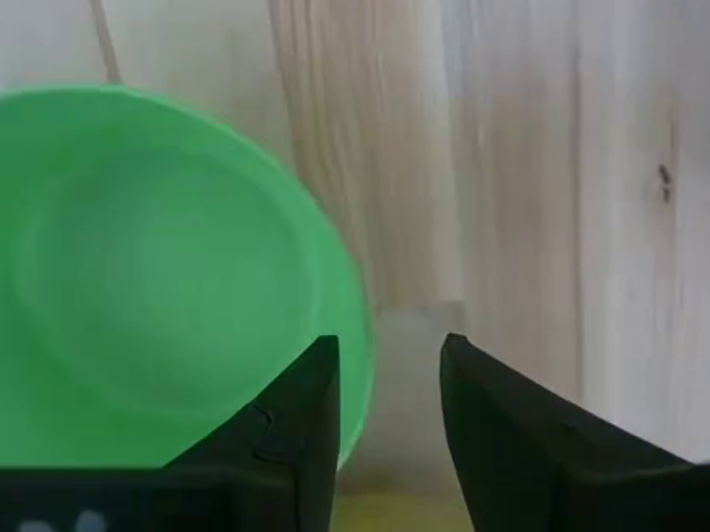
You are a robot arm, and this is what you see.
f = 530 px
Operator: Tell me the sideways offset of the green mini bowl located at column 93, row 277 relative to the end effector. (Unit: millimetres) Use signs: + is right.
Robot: -89
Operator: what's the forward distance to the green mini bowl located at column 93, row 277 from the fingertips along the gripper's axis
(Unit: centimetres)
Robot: 6
